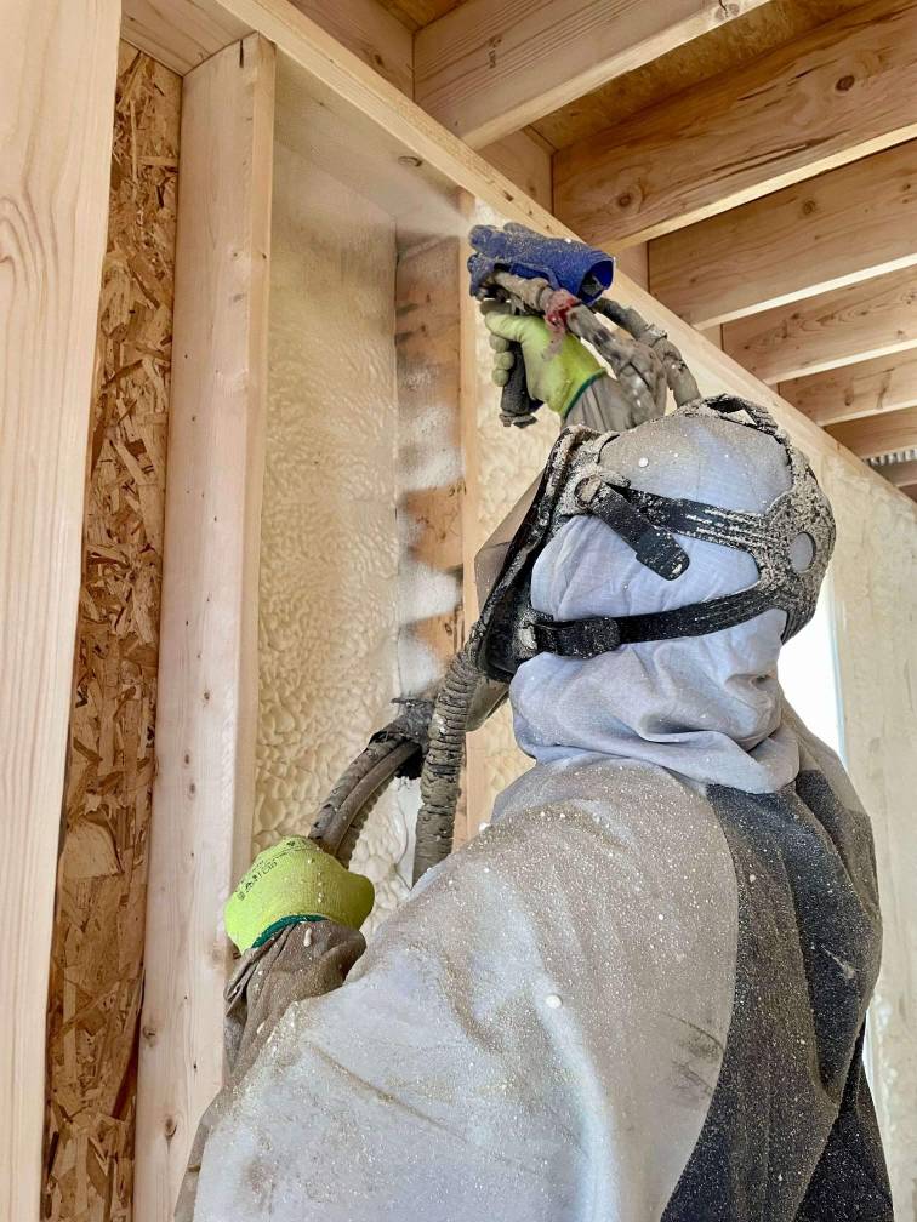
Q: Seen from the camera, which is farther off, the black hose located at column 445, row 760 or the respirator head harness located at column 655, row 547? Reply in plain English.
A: The farther one is the black hose.
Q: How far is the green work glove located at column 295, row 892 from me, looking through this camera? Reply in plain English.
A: Roughly 111.8 cm from the viewpoint.
